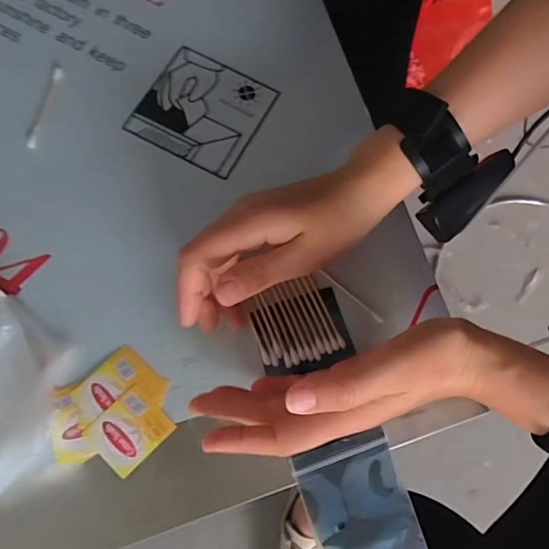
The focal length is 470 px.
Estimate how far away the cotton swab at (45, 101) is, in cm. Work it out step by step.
Edge pixels: (59, 65), (28, 148)
True size ≈ 6.7 cm
Size in pixels = sqrt((59 - 28)^2 + (148 - 65)^2) = 89 px
Depth = focal length * true size / size in pixels = 470 * 6.7 / 89 = 35.4 cm
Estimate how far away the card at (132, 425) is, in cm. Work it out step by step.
Edge pixels: (102, 459), (161, 403)
True size ≈ 5.2 cm
Size in pixels = sqrt((161 - 102)^2 + (459 - 403)^2) = 81 px
Depth = focal length * true size / size in pixels = 470 * 5.2 / 81 = 30.2 cm
